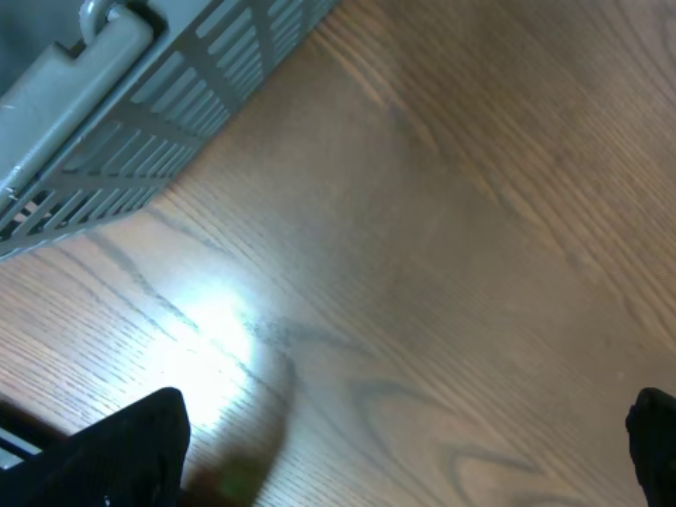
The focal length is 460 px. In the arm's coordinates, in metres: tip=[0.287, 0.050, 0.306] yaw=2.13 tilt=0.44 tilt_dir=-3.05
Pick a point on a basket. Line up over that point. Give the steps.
Basket: at (114, 107)
Spot straight below the gripper: (328, 269)
Error right in the picture ≈ -0.086 m
Error up in the picture ≈ 0.080 m
Picture right, in the arm's axes = (cos(yaw), sin(yaw)) = (cos(2.13), sin(2.13)) = (-0.531, 0.848)
Picture up, in the arm's axes = (-sin(yaw), cos(yaw)) = (-0.848, -0.531)
Move = error right × picture right + error up × picture up = -0.086 × (-0.531, 0.848) + 0.080 × (-0.848, -0.531) = (-0.022, -0.115) m
New position = tip + move = (0.287, 0.050) + (-0.022, -0.115) = (0.265, -0.065) m
Distance to move = √((-0.022)² + (-0.115)²) = 0.117 m
Lined up before the move (within 0.02 m)? 0.117 ≥ 0.02, so no
